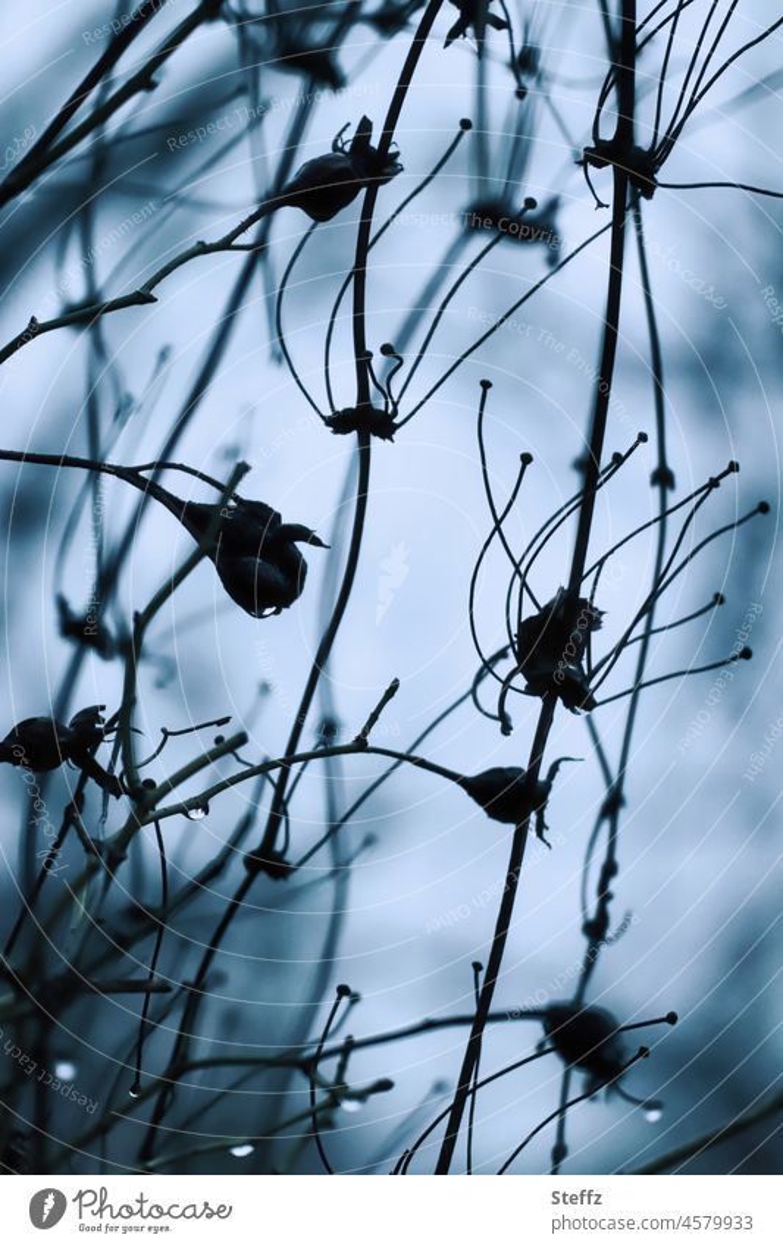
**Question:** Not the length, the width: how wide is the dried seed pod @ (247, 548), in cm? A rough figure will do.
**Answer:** Approx. 1 centimeter.

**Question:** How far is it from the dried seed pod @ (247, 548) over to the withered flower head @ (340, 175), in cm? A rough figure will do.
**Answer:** Approx. 5 centimeters.

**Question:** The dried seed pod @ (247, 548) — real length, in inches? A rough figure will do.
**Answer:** Approx. 1 inch.

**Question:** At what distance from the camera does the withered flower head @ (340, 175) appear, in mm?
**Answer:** Approx. 264 millimeters.

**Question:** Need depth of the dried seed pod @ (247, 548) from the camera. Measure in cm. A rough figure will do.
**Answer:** Approx. 25 centimeters.

